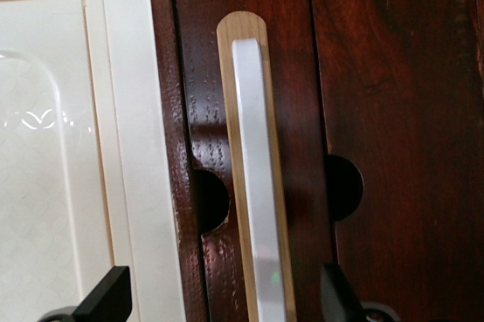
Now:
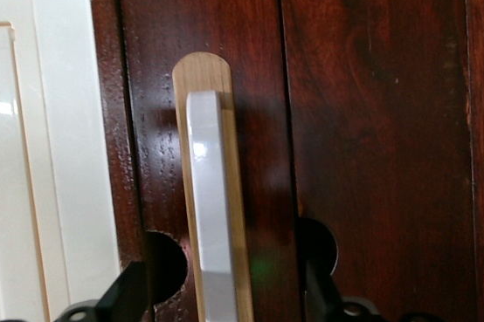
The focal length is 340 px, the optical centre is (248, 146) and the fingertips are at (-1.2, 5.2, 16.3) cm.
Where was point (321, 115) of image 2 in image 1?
[345, 64]
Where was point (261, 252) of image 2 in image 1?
[295, 187]
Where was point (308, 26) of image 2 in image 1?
out of view
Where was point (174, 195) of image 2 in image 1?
[218, 137]
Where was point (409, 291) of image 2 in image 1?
[430, 223]
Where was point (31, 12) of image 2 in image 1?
out of view
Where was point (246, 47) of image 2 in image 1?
[279, 7]
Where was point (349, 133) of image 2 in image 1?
[370, 80]
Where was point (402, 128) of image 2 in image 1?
[418, 75]
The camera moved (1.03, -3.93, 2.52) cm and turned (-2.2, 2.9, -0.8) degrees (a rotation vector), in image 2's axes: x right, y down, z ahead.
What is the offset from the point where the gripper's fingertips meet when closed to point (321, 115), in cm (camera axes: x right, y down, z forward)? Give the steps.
Match in image 1: (345, 64)
Lens distortion: small
Corrected for the turn = (345, 64) rotated by (2.2, -2.9, 0.8) degrees = (329, 52)
Parallax in y = 52 - 115 = -63 px
Pixels from centre = 52 - 146 = -94 px
Depth = (focal length * move down - pixels from centre * move ahead) / parallax = (340 * (-3.93) - (-94) * 2.52) / (-63) = (-1336.2 - (-236.88)) / (-63) = -1099.32 / (-63) = 17.4 cm
Right of the camera = (x - centre x) * depth / focal length = (321 - 248) * 17.4 / 340 = 3.7 cm
Down from the camera = (y - centre y) * depth / focal length = (115 - 146) * 17.4 / 340 = -1.6 cm
From the fingertips = (right, down, depth) - fingertips = (3.7, -1.6, 17.4) - (-1.2, 5.2, 16.3) = (4.9, -6.8, 1.1) cm
Between the fingers? no
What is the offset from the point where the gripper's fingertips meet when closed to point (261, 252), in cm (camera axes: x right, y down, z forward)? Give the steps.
Match in image 1: (295, 187)
Lens distortion: small
Corrected for the turn = (295, 187) rotated by (2.2, -2.9, 0.8) degrees = (277, 174)
Parallax in y = 174 - 252 = -78 px
Pixels from centre = 174 - 146 = 28 px
Depth = (focal length * move down - pixels from centre * move ahead) / parallax = (340 * (-3.93) - 28 * 2.52) / (-78) = (-1336.2 - 70.56) / (-78) = -1406.76 / (-78) = 18.0 cm
Right of the camera = (x - centre x) * depth / focal length = (261 - 248) * 18.0 / 340 = 0.7 cm
Down from the camera = (y - centre y) * depth / focal length = (252 - 146) * 18.0 / 340 = 5.6 cm
From the fingertips = (right, down, depth) - fingertips = (0.7, 5.6, 18.0) - (-1.2, 5.2, 16.3) = (1.9, 0.4, 1.7) cm
Between the fingers? no
